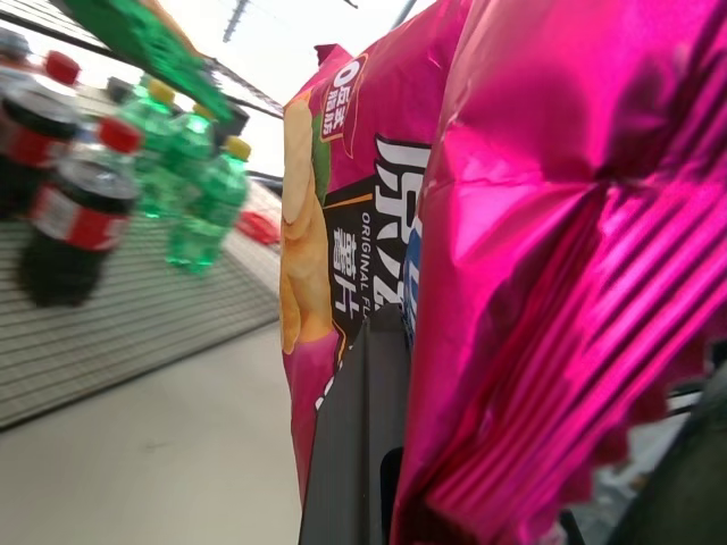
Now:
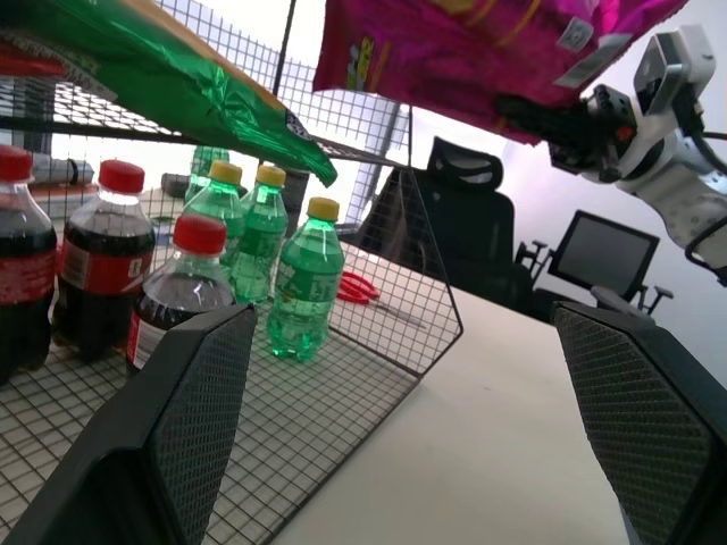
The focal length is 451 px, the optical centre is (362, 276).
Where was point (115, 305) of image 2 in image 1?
[26, 176]
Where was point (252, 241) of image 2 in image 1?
[174, 160]
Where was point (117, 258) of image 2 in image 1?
[43, 137]
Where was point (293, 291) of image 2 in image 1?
[197, 210]
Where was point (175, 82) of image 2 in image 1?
[115, 16]
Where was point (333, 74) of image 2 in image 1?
moved
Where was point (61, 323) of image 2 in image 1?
out of view
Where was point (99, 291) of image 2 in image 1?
[17, 159]
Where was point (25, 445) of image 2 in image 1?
out of view
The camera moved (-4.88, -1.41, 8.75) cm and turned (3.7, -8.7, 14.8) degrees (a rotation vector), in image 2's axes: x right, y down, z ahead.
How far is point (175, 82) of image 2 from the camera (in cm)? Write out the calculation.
Same point in image 1: (115, 16)
Lens distortion: small
With the camera's turn undone = (115, 16) rotated by (-3.7, 8.7, -14.8) degrees = (155, 126)
Disparity in y = 126 - 82 = 44 px
Pixels from centre = 126 - 276 = -150 px
Depth = (focal length * move down - pixels from centre * move ahead) / disparity = (451 * (-1.41) - (-150) * 8.75) / 44 = (-635.91 - (-1312.5)) / 44 = 676.59 / 44 = 15.4 cm
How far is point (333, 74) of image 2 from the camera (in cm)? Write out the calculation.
Same point in image 1: it moved, so can't triangulate
Estimated depth ~ 31.1 cm
